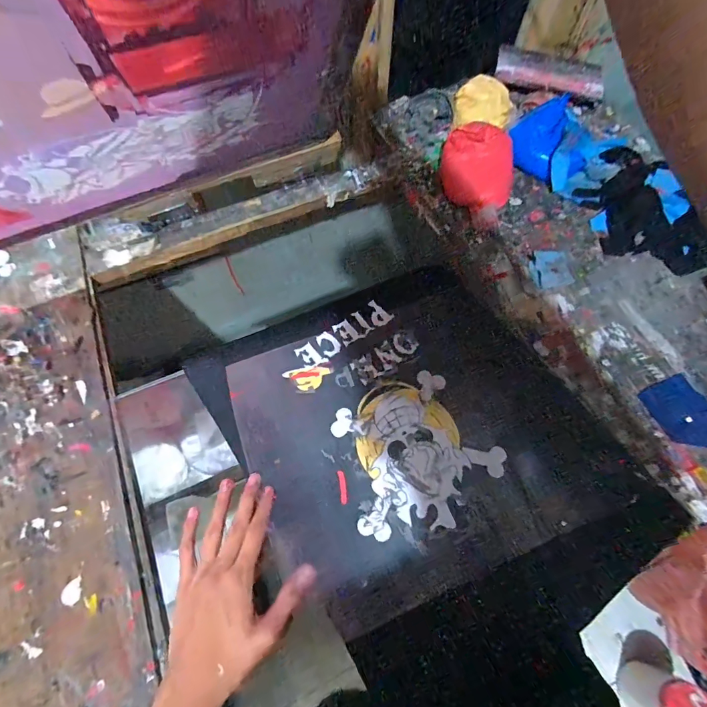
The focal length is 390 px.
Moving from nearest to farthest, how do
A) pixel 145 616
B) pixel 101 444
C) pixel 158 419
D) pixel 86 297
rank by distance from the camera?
pixel 145 616 → pixel 101 444 → pixel 86 297 → pixel 158 419

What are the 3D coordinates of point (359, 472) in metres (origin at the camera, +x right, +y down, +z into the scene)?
(0.006, 0.131, 0.425)

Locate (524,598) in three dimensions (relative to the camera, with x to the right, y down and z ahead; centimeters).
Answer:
(17.1, 24.5, 38.7)

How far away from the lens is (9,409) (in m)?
0.452

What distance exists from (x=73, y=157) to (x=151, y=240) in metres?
0.240

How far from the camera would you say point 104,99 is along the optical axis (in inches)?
11.36

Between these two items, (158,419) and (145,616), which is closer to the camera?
(145,616)

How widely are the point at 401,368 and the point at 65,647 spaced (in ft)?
1.422

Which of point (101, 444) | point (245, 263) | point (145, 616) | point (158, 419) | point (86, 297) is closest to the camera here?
point (145, 616)

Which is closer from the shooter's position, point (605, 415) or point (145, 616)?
point (145, 616)

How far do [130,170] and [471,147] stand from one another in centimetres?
44.7

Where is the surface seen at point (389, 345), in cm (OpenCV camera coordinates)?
(4.6, -1.1, 49.0)

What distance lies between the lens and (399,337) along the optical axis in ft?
1.623

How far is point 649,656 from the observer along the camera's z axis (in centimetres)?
79.0

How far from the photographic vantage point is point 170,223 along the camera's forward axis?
56.6 cm

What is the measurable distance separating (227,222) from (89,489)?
394 millimetres

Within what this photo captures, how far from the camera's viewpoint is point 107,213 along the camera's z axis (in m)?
0.491

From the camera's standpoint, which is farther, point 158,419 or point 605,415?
point 158,419

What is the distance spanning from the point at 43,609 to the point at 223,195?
1.749 ft

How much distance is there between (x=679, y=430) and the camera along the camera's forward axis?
435 millimetres

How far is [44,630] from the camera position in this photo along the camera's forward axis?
0.370 m

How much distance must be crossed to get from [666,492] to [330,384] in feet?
1.254

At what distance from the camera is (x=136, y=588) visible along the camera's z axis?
0.385m
